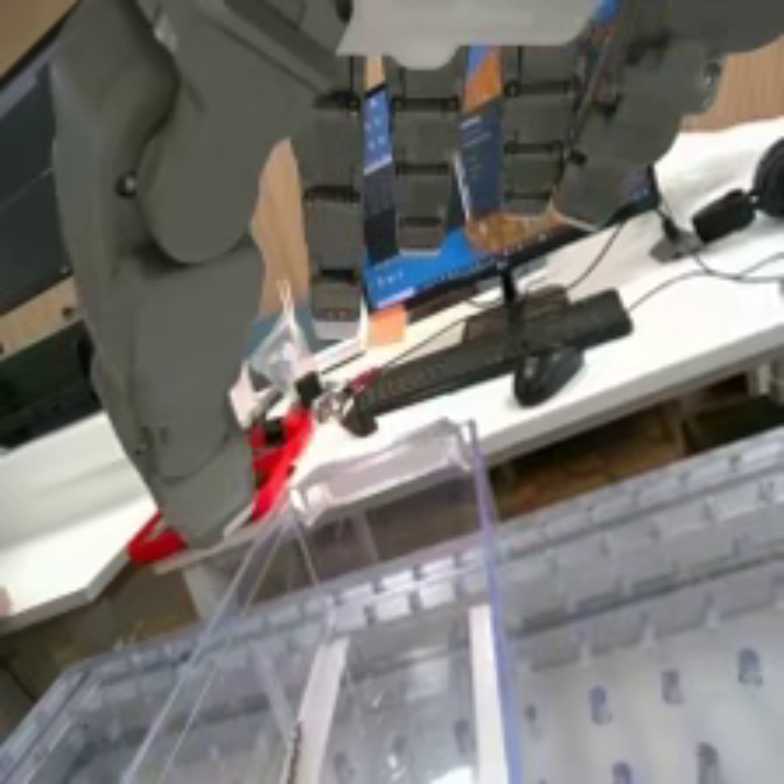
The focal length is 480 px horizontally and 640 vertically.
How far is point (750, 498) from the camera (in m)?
0.222
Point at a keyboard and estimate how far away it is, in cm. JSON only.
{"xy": [491, 348], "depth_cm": 77.5}
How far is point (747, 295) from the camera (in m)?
0.596
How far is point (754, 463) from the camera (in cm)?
23.9
